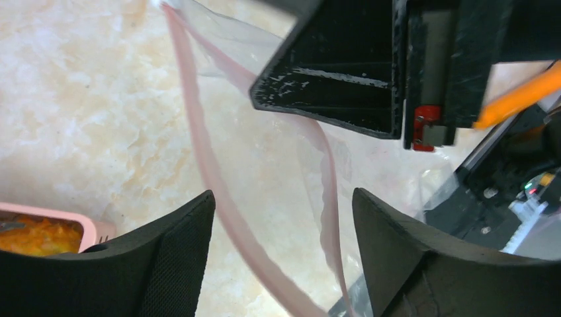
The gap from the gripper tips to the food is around 22.7 cm.
